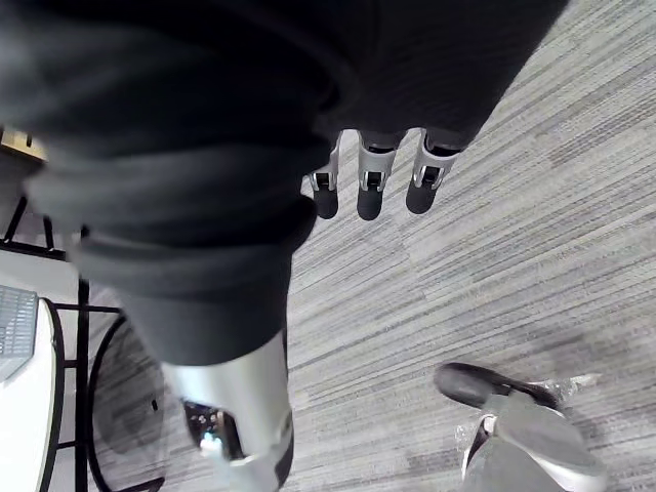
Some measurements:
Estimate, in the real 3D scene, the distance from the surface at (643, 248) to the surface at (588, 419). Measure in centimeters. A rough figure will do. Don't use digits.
Thirty centimetres.
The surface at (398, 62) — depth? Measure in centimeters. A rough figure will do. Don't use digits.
Seven centimetres.
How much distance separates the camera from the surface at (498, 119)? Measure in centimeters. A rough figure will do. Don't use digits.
Sixty-five centimetres.
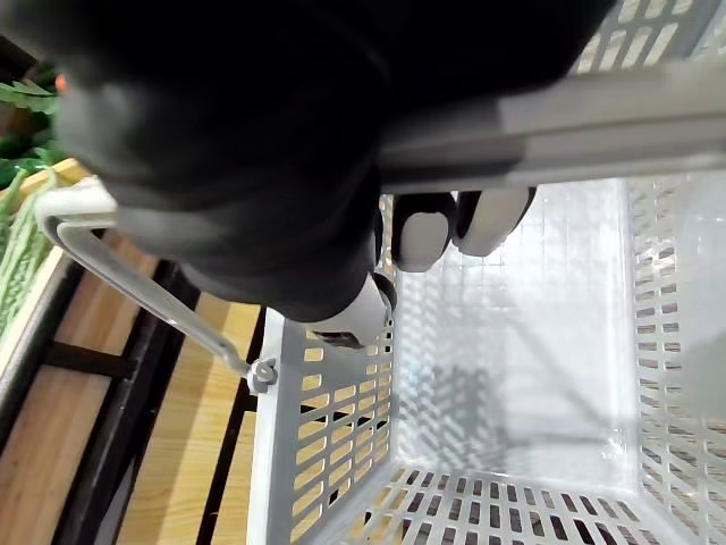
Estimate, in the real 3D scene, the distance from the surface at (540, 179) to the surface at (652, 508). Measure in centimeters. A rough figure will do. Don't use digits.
Thirty-one centimetres.
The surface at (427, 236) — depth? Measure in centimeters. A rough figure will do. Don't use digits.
Nine centimetres.
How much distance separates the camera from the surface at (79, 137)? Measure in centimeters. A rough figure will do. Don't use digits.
Four centimetres.
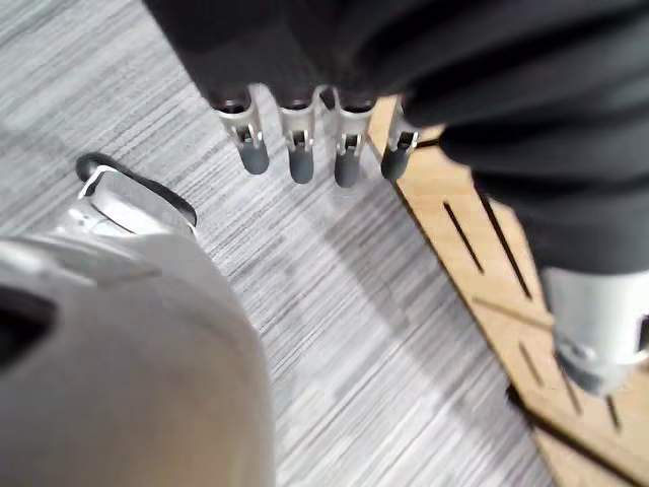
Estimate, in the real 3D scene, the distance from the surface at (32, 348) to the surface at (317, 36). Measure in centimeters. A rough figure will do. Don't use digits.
Nine centimetres.
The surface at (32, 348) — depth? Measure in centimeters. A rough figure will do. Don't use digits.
Six centimetres.
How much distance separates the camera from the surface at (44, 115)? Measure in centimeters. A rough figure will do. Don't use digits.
Fifty-two centimetres.
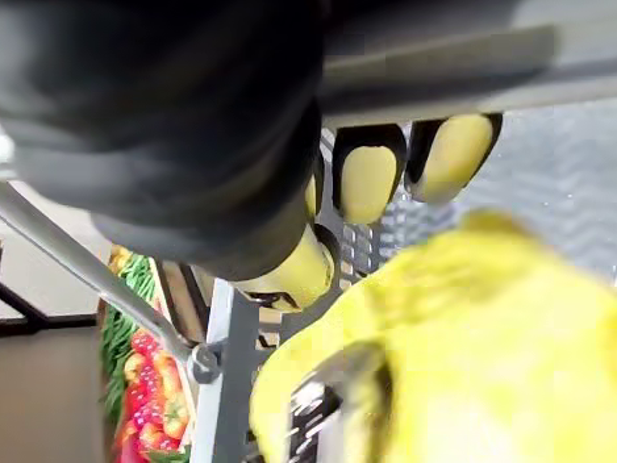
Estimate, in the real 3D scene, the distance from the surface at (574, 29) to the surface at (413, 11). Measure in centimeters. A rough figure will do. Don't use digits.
Two centimetres.
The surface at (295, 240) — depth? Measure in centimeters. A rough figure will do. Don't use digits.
Nine centimetres.
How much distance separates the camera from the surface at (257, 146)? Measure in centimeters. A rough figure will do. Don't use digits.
Six centimetres.
